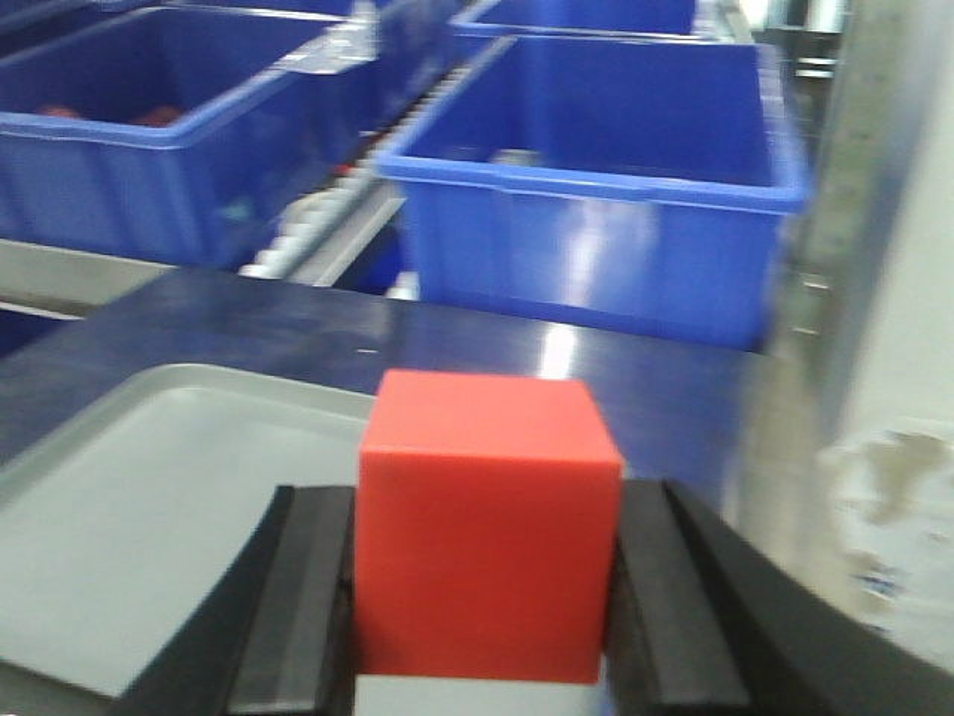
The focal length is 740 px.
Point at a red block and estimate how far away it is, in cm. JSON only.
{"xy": [486, 521], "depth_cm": 9.6}
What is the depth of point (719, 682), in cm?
8.3
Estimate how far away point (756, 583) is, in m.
0.088
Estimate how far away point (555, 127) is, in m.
1.027
